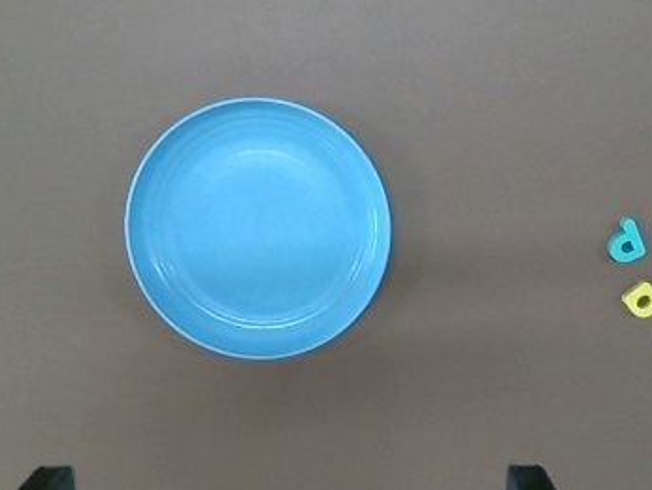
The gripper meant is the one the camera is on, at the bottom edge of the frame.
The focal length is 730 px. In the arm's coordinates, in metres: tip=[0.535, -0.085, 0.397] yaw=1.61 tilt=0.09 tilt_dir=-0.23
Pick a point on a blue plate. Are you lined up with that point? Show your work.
Blue plate: pixel (255, 217)
Going straight down, the gripper lands at: (338, 197)
Gap right in the picture ≈ -0.064 m
Gap up in the picture ≈ -0.015 m
Picture right, in the arm's axes = (cos(yaw), sin(yaw)) = (cos(1.61), sin(1.61)) = (-0.039, 0.999)
Picture up, in the arm's axes = (-sin(yaw), cos(yaw)) = (-0.999, -0.039)
Move = gap right * picture right + gap up * picture up = -0.064 * (-0.039, 0.999) + (-0.015) * (-0.999, -0.039) = (0.017, -0.063) m
Target = tip + move = (0.535, -0.085) + (0.017, -0.063) = (0.552, -0.148) m
Length of the move = sqrt(0.017^2 + (-0.063)^2) = 0.065 m
Lined up (within 0.02 m)? 0.065 >= 0.02, so no
